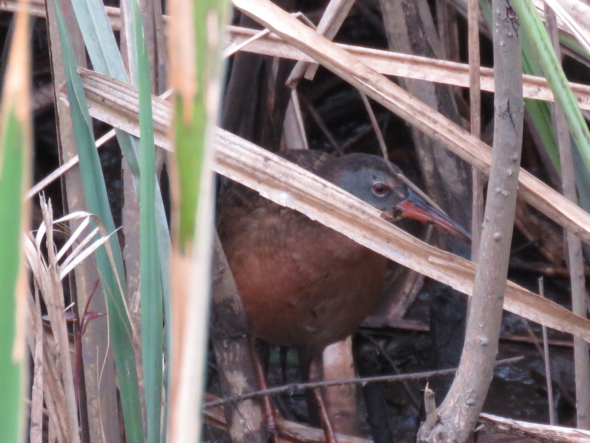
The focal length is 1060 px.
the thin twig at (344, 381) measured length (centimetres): 15.5
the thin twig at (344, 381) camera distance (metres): 0.524
